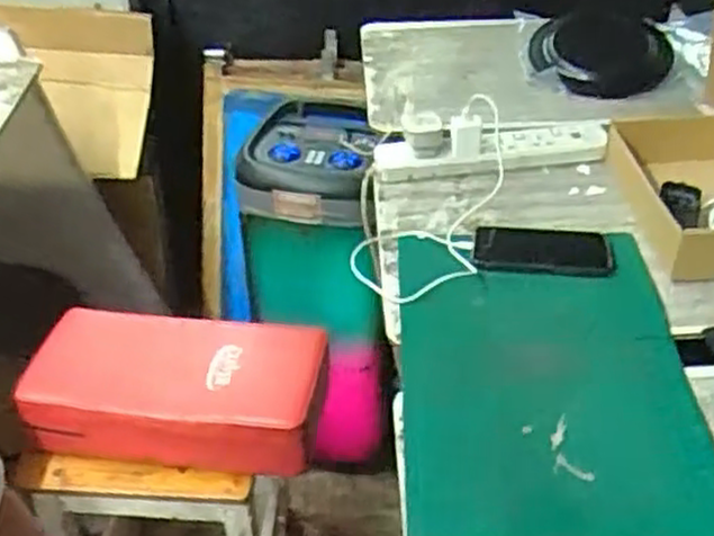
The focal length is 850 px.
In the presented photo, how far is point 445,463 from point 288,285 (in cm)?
67.9

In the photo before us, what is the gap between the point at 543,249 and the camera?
1037 mm

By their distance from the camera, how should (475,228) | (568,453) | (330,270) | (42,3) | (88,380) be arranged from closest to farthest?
(568,453), (475,228), (88,380), (330,270), (42,3)

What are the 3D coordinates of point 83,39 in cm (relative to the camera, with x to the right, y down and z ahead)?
(-53.5, -44.7, 165.6)

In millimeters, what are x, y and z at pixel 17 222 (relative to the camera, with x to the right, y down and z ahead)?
(-666, -91, 1686)

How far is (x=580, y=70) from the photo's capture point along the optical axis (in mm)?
1384

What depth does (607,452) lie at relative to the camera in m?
0.82

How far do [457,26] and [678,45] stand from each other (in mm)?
395

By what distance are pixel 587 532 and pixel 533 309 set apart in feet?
0.91

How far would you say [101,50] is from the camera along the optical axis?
65.70 inches

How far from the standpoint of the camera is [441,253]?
1048 millimetres

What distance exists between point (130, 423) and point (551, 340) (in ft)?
1.87

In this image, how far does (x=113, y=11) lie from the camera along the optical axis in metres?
1.63

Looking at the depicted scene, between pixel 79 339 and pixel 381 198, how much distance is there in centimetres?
48.7

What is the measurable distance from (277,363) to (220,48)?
2.792 feet

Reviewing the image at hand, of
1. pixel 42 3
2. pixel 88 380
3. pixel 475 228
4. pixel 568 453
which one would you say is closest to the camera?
pixel 568 453

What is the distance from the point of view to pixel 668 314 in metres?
0.94

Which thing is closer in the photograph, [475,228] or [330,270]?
[475,228]

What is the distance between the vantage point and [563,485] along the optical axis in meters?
0.80

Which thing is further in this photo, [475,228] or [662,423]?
[475,228]

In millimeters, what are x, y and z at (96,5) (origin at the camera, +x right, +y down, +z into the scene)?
(-506, -510, 1636)

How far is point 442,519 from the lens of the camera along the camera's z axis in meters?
0.78

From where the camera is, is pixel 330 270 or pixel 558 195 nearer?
pixel 558 195
